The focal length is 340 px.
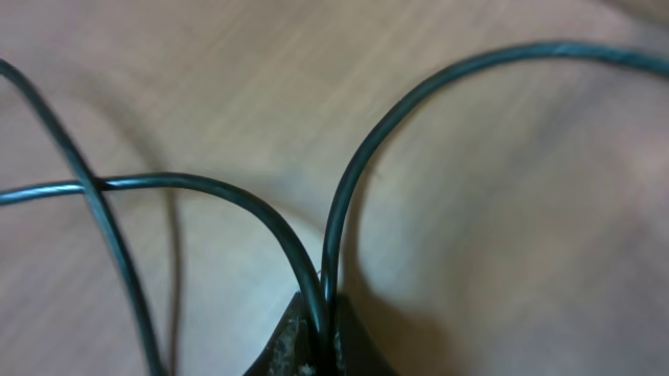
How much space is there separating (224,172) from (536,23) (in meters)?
0.12

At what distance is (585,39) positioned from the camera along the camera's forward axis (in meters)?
0.11

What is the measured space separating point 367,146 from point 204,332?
0.267ft

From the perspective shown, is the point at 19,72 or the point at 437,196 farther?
the point at 19,72

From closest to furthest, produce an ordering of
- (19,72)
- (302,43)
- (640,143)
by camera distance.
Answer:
(640,143) < (302,43) < (19,72)

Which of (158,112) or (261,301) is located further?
(158,112)

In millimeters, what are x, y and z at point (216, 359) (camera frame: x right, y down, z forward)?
(-37, 56, 108)

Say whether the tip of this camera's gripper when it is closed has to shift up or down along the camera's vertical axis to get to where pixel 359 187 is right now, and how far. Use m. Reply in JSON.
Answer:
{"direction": "up", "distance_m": 0.034}

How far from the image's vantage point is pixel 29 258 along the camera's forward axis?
133 millimetres

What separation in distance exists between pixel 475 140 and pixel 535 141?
0.057 feet

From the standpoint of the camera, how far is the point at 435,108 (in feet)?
0.37

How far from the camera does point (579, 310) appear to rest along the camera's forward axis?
0.298 ft

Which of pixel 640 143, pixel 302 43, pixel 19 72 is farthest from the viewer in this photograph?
pixel 19 72

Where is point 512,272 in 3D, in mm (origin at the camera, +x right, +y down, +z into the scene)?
(52, 25, 96)

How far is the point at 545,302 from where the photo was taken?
9.3cm

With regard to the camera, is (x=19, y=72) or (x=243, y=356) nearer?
(x=243, y=356)

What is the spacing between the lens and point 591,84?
0.338 feet

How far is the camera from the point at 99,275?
12.5 centimetres

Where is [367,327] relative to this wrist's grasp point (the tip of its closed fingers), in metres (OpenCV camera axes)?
(0.011, 0.007, 0.007)

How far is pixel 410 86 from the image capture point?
0.378 feet

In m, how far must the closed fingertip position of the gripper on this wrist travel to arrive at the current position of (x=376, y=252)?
0.02

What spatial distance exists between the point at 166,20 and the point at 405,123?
4.47 inches

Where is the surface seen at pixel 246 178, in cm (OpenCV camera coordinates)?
(-3.0, -0.3, 12.1)

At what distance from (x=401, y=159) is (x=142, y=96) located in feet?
0.35

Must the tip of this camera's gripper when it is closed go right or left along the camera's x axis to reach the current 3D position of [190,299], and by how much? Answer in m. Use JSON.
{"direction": "left", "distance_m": 0.048}

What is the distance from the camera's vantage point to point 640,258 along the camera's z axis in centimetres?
9.1
